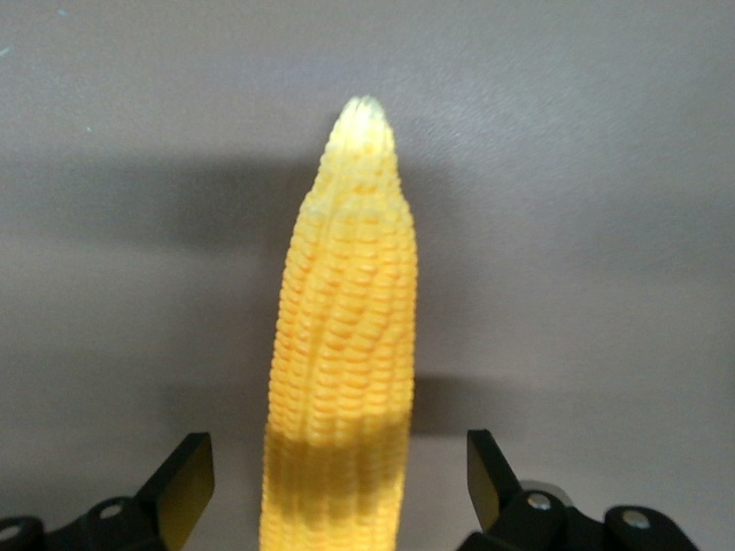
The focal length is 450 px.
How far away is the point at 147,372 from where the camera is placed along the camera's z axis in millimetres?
168

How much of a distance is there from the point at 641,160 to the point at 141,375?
0.20 m

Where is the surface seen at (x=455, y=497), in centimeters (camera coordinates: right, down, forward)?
(3.5, 9.1, 18.2)

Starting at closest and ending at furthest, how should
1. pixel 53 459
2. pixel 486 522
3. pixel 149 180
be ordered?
1. pixel 486 522
2. pixel 149 180
3. pixel 53 459

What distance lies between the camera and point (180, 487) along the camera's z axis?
0.12 meters

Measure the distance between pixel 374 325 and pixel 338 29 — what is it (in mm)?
92

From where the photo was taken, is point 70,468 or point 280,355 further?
point 70,468

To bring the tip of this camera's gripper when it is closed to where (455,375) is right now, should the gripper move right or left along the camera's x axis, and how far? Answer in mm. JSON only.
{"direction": "right", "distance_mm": 43}

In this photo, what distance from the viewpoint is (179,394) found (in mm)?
171

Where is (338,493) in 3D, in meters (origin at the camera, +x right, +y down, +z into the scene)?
(-0.010, 0.065, 0.132)

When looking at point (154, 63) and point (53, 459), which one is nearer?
point (154, 63)

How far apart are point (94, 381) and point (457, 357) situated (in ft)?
0.46

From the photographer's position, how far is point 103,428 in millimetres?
174

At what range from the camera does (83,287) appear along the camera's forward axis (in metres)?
0.16

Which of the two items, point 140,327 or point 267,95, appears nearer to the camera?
point 267,95

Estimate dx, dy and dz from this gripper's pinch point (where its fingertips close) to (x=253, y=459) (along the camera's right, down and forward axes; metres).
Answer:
(-0.036, 0.014, 0.014)

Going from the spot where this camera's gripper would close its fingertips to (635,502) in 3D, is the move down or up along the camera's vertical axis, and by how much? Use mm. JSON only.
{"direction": "down", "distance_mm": 33}

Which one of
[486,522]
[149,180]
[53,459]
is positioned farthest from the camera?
[53,459]

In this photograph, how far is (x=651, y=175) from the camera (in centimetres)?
14.8

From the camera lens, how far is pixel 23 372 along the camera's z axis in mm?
169

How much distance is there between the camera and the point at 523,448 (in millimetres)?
176

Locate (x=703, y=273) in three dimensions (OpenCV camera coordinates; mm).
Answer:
(118, -1, 156)

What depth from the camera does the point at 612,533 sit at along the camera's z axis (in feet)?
0.31

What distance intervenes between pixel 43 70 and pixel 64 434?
13.4 cm

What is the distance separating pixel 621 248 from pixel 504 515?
102mm

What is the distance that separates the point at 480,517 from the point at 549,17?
0.504 ft

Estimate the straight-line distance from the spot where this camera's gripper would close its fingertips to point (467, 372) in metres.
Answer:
0.05
